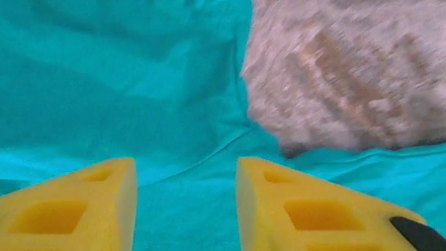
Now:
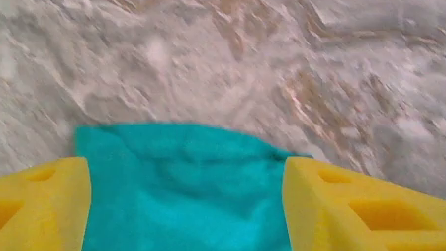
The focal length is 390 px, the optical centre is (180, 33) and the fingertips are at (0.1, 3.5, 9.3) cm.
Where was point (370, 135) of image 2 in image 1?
[404, 107]
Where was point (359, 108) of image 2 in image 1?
[391, 75]
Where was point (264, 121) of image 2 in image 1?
[278, 95]
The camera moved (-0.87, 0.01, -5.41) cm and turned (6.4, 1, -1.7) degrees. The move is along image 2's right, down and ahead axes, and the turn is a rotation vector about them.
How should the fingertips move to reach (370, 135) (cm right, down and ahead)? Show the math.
Same point in image 1: (404, 107)
Lens distortion: small
Without the rotation = (404, 107) rotated by (-6.4, -1, 1.7) degrees = (398, 159)
Disparity in x = 398 − 370 = 28 px
Pixels from centre = 398 − 180 = 218 px
Depth = (focal length × move right − pixels from centre × move ahead) / disparity = (390 × (-0.87) − 218 × (-5.41)) / 28 = (-339.3 − (-1179.38)) / 28 = 840.08 / 28 = 30.0 cm
Right of the camera ≈ 14.7 cm
Down from the camera ≈ 8.0 cm
From the fingertips = (right, down, depth) − fingertips = (14.7, 8.0, 30.0) − (0.1, 3.5, 9.3) = (14.6, 4.5, 20.7) cm
Between the fingers? no
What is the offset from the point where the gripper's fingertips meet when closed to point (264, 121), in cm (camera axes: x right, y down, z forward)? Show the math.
Same point in image 1: (278, 95)
Lens distortion: small
Without the rotation = (278, 95) rotated by (-6.4, -1, 1.7) degrees = (271, 143)
Disparity in y = 143 − 121 = 22 px
Pixels from centre = 143 − 33 = 110 px
Depth = (focal length × move down − pixels from centre × move ahead) / disparity = (390 × 0.01 − 110 × (-5.41)) / 22 = (3.9 − (-595.1)) / 22 = 599 / 22 = 27.2 cm
Right of the camera = (x − centre x) × depth / focal length = (264 − 180) × 27.2 / 390 = 5.9 cm
Down from the camera = (y − centre y) × depth / focal length = (121 − 33) × 27.2 / 390 = 6.1 cm
From the fingertips = (right, down, depth) − fingertips = (5.9, 6.1, 27.2) − (0.1, 3.5, 9.3) = (5.8, 2.6, 17.9) cm
Between the fingers? no
